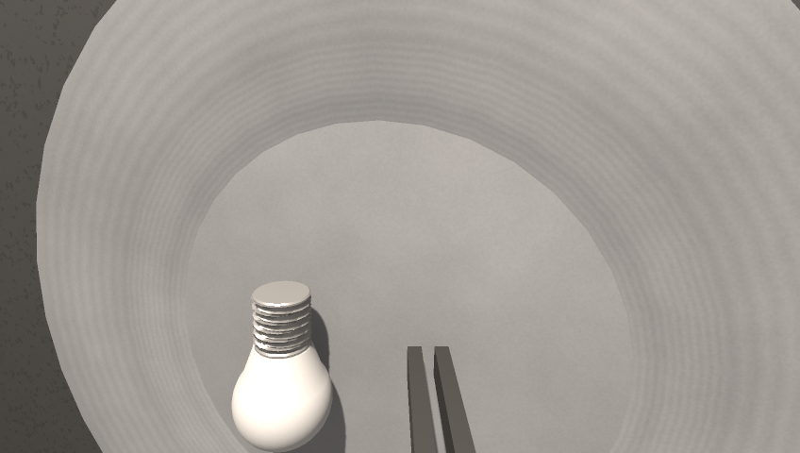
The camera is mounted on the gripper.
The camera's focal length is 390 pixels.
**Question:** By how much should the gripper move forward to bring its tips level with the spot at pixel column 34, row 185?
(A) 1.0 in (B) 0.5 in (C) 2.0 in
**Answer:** C

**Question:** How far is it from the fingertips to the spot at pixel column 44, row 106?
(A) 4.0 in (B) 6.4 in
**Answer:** B

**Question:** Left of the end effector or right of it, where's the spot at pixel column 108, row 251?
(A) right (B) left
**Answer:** B

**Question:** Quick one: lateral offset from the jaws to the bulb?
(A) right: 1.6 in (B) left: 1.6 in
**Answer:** B

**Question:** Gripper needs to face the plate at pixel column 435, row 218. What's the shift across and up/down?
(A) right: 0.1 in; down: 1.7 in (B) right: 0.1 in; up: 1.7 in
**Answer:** B

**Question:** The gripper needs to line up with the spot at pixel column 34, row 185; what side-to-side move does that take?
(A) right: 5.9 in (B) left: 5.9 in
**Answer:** B

